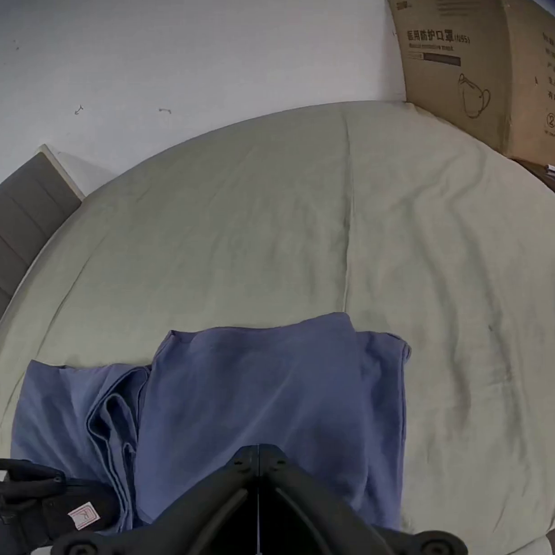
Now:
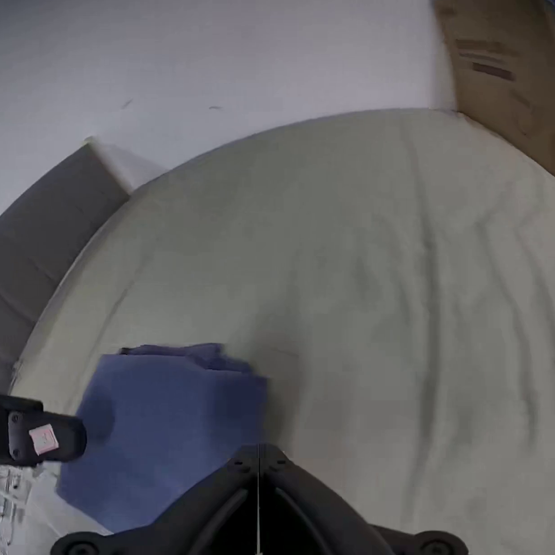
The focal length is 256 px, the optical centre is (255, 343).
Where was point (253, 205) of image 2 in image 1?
[185, 203]
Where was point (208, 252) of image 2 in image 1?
[141, 251]
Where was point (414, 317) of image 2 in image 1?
[323, 294]
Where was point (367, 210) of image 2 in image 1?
[289, 197]
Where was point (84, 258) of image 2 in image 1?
[37, 267]
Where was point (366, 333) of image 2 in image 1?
[274, 313]
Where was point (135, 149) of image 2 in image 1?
[86, 156]
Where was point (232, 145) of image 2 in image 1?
[179, 147]
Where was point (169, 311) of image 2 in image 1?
[103, 310]
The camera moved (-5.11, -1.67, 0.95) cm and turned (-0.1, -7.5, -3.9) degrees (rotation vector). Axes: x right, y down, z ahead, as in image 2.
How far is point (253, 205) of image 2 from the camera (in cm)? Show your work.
Same point in image 1: (185, 203)
Lens distortion: too large to triangulate
Depth ~ 41.9 cm
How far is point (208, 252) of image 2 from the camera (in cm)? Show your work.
Same point in image 1: (141, 251)
Lens distortion: too large to triangulate
Depth ~ 38.6 cm
